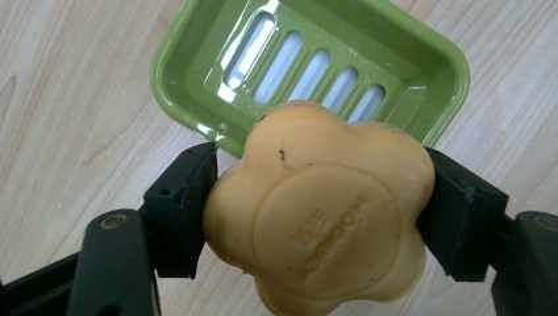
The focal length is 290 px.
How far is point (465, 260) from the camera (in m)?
0.07
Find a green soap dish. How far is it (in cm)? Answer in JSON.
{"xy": [253, 54], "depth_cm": 15.1}
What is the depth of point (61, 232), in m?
0.18
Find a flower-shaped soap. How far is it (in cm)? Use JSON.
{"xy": [315, 207], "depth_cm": 6.2}
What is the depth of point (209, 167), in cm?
8.6
